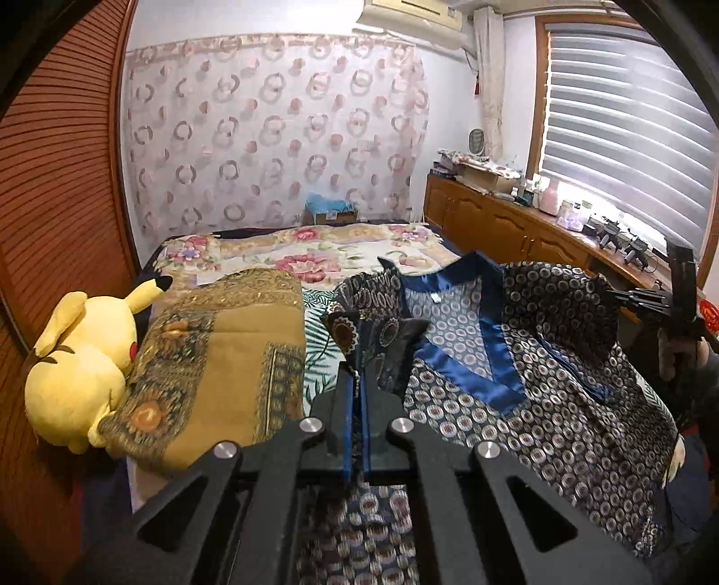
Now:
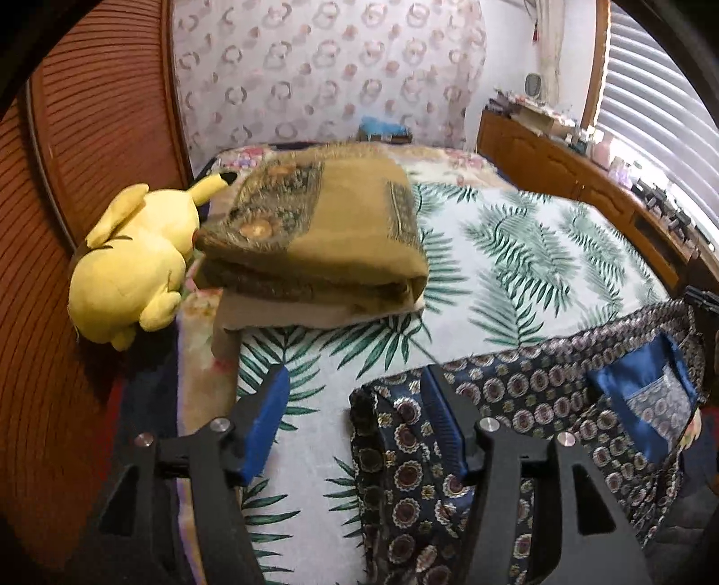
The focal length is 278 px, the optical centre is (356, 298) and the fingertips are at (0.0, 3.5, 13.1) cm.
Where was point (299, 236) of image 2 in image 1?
[179, 431]
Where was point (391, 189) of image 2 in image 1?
[272, 361]
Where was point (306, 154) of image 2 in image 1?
[207, 304]
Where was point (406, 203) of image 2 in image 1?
[286, 379]
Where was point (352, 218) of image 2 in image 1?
[226, 407]
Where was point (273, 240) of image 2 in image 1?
[159, 432]
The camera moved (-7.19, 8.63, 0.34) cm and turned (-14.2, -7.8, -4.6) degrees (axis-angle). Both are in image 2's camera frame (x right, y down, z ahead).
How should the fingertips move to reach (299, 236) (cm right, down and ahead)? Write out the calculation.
Match in image 1: (179, 431)
Lens distortion: too large to triangulate
Depth ≈ 16.8 cm
Right of the camera ≈ -3.6 cm
Down from the camera ≈ -3.9 cm
From the fingertips = (right, down, depth) - fingertips = (-3.6, -3.9, 16.8) - (0.0, 3.5, 13.1) = (-3.6, -7.4, 3.7) cm
If I closed now, would that point be between the fingertips? no
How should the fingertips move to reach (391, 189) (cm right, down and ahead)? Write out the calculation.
Match in image 1: (272, 361)
Lens distortion: too large to triangulate
Depth ≈ 23.2 cm
Right of the camera ≈ 3.1 cm
Down from the camera ≈ -9.7 cm
From the fingertips = (right, down, depth) - fingertips = (3.1, -9.7, 23.2) - (0.0, 3.5, 13.1) = (3.1, -13.2, 10.1) cm
If I closed now, would that point be between the fingertips? no
